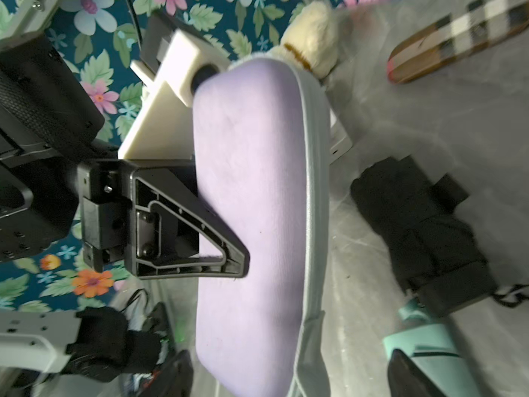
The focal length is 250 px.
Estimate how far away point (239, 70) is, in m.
0.12
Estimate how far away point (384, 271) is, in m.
0.28
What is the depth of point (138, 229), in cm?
14.5
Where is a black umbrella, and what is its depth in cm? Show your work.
Pixel: (421, 238)
Endpoints: (404, 290), (468, 226)
Size in pixels = √((468 − 404)² + (290 − 226)²) = 91 px
Real size ≈ 7.5 cm
Depth = focal length × real size / size in pixels = 250 × 7.5 / 91 = 20.6 cm
